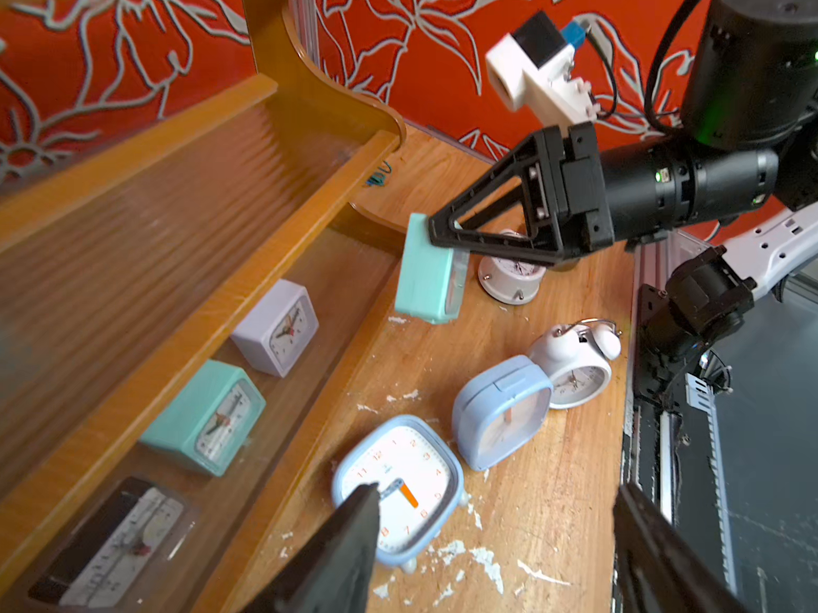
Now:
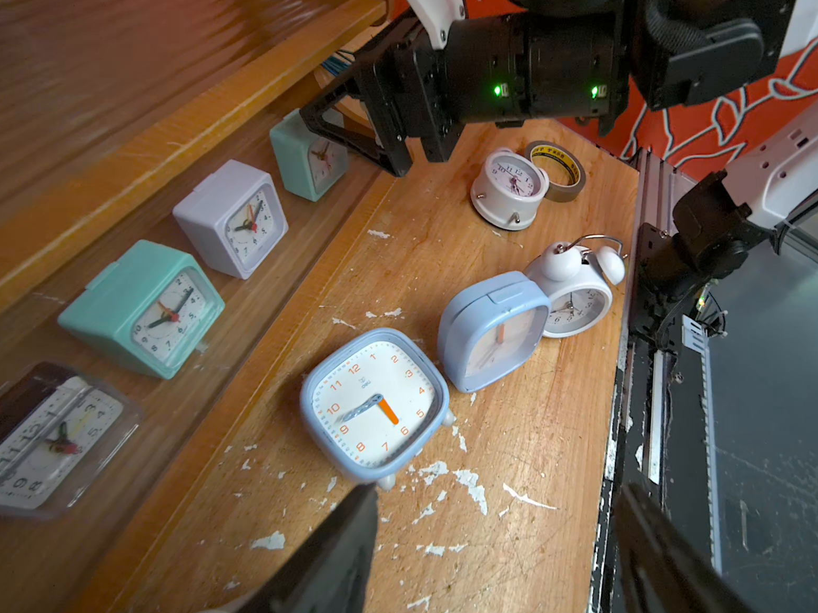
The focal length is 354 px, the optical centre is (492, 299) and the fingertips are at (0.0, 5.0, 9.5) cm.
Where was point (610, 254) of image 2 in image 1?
[606, 332]
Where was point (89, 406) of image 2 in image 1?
[160, 511]
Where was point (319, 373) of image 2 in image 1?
[347, 462]
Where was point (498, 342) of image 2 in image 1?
[507, 422]
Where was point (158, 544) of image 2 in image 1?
out of view
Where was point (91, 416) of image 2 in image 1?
[160, 519]
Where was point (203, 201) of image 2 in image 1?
[253, 319]
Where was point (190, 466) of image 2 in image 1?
[238, 558]
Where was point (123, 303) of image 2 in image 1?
[189, 418]
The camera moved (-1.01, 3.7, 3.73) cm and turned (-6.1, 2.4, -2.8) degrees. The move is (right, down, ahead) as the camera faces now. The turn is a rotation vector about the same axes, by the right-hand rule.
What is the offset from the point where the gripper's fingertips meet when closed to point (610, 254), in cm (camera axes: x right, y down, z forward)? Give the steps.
In image 1: (606, 332)
Lens distortion: small, but non-square pixels can throw off triangulation
Depth by eye ~ 32.4 cm
Right of the camera ~ 10.8 cm
Down from the camera ~ -3.8 cm
From the fingertips = (right, down, depth) - fingertips = (10.8, -3.8, 32.4) - (0.0, 5.0, 9.5) = (10.8, -8.8, 22.9) cm
Between the fingers? no
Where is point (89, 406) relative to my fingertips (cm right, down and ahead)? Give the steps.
In image 1: (160, 511)
Lens distortion: small
Without the rotation = (160, 511) rotated by (6.1, -2.4, 2.8) degrees = (141, 454)
Disparity in x = 141 - 89 = 52 px
Pixels from centre = 141 - 492 = -351 px
Depth = (focal length * move right - pixels from centre * move ahead) / disparity = (354 * (-1.01) - (-351) * 3.73) / 52 = (-357.54 - (-1309.23)) / 52 = 951.69 / 52 = 18.3 cm
Right of the camera ~ -20.9 cm
Down from the camera ~ 5.2 cm
From the fingertips = (right, down, depth) - fingertips = (-20.9, 5.2, 18.3) - (0.0, 5.0, 9.5) = (-20.9, 0.2, 8.8) cm
Between the fingers? no
